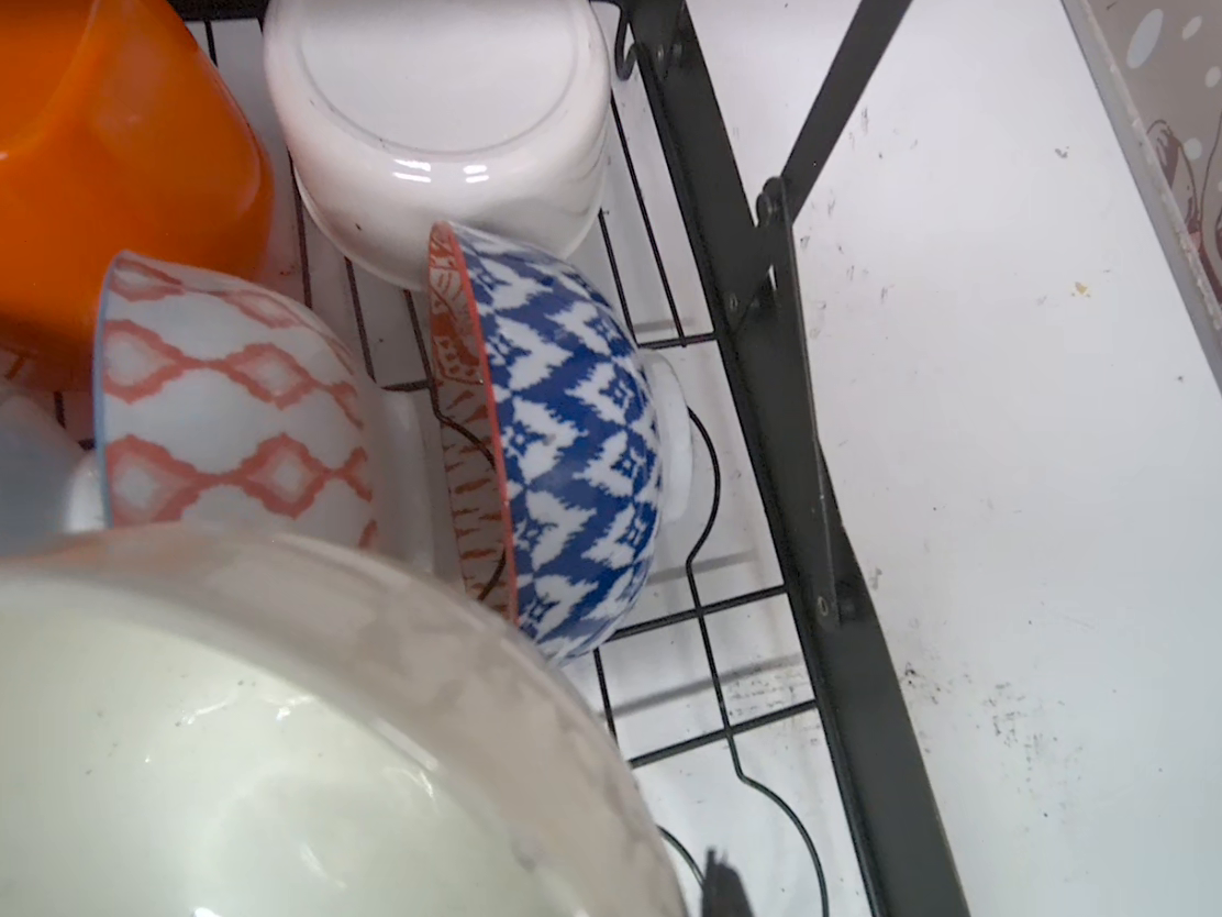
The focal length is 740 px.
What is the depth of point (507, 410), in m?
0.143
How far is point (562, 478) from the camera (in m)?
0.149
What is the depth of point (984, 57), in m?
0.372
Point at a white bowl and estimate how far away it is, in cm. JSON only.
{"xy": [439, 83], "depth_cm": 21.6}
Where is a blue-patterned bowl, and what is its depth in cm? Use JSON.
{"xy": [563, 417], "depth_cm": 15.1}
